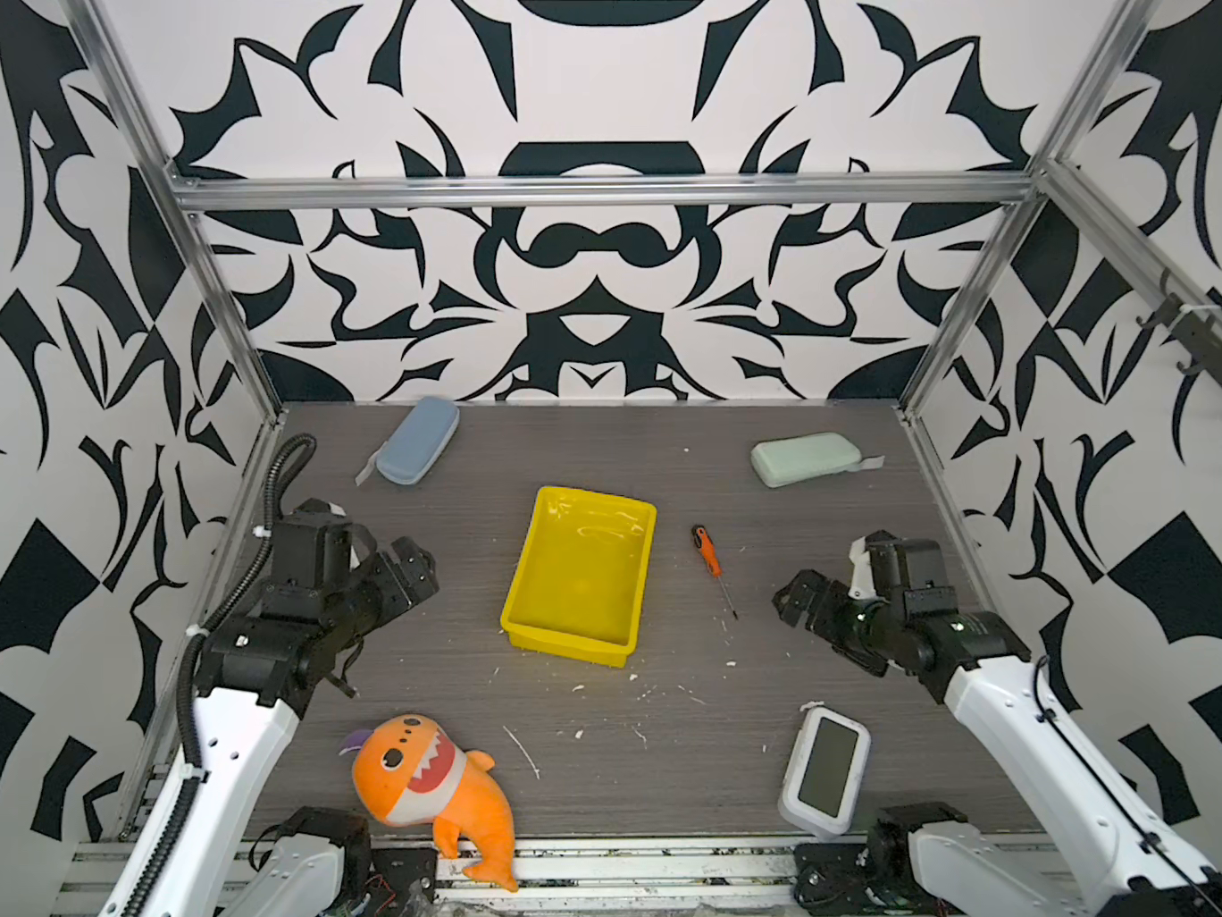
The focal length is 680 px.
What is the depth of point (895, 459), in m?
1.188
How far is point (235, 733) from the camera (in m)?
0.461
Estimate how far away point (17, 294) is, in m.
0.704
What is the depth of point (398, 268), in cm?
106.9
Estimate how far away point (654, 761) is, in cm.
84.7
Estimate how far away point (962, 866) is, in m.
0.581
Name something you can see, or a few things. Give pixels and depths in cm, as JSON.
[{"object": "white tablet device", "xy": [828, 755], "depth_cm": 80.3}]
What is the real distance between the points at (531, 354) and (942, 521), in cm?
74.5
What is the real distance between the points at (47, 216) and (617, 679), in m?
0.867
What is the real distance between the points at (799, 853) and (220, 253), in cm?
113.8
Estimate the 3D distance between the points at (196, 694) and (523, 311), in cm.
80.9
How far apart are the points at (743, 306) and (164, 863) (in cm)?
104.4
